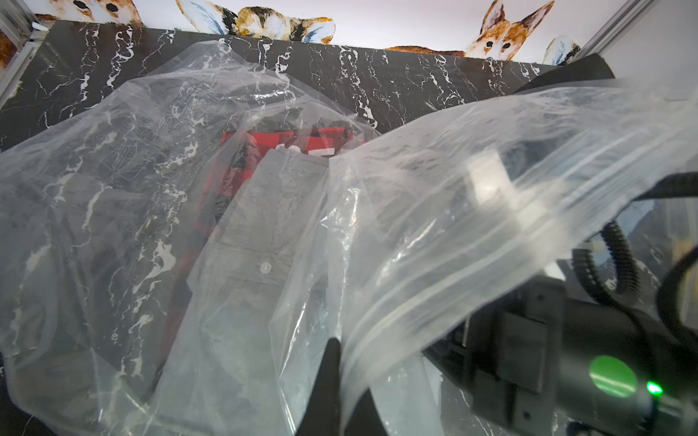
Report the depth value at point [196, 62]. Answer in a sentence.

From where the picture was taken, point [196, 62] is about 41.6 centimeters away.

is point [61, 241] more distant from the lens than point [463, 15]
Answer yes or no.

no

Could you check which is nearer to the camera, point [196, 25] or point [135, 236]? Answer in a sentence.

Between point [196, 25] and point [135, 236], the lens is nearest to point [135, 236].

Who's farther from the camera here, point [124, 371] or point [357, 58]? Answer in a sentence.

In this photo, of point [124, 371] and point [357, 58], the more distant one is point [357, 58].

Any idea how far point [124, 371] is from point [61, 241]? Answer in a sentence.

A string stretched from point [124, 371] to point [61, 241] would measure 15.7 centimeters.

